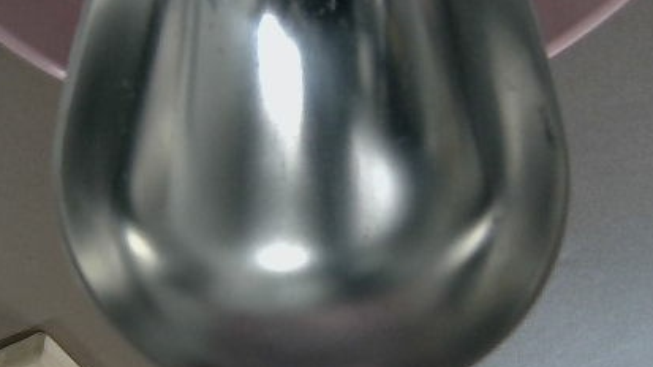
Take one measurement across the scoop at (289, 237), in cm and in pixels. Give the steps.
Actual size: about 7.7 cm
Edges: (67, 237), (562, 237)
Size in pixels = 562 - 67 = 495 px
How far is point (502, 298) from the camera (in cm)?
10.7
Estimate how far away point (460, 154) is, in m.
0.10
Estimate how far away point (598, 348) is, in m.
0.40
